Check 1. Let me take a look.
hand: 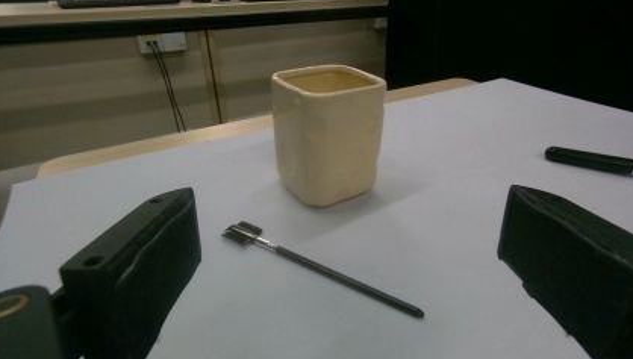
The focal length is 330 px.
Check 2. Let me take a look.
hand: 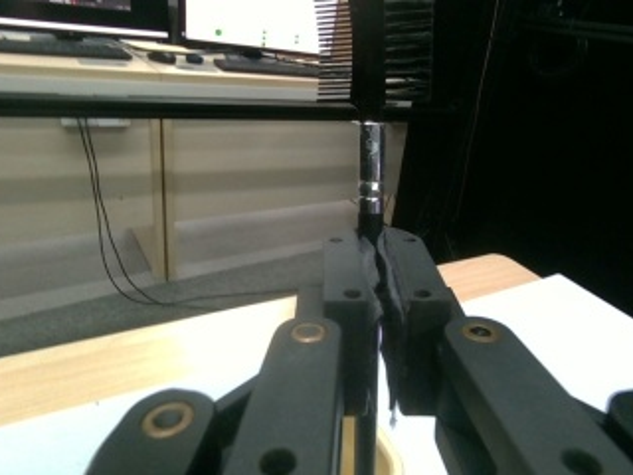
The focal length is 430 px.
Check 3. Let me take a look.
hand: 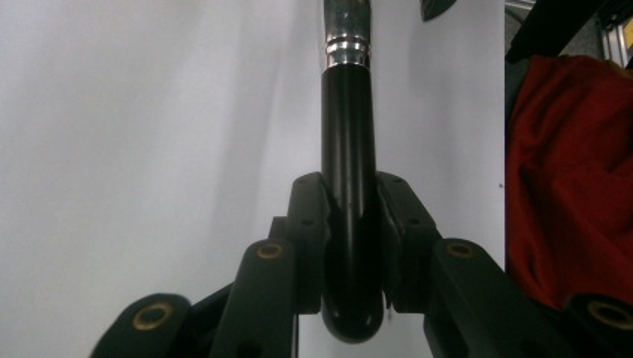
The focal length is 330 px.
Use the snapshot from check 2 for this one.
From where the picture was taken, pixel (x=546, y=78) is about 1140mm away.
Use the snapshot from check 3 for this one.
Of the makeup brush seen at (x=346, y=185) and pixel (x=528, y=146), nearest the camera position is the makeup brush seen at (x=346, y=185).
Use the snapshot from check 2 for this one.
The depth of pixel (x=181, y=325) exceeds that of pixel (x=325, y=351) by 385mm.
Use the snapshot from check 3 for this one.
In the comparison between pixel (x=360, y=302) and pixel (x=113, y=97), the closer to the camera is pixel (x=360, y=302).
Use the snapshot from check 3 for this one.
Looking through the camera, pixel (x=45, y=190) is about 150mm away.
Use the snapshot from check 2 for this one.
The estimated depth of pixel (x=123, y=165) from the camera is 1293mm.
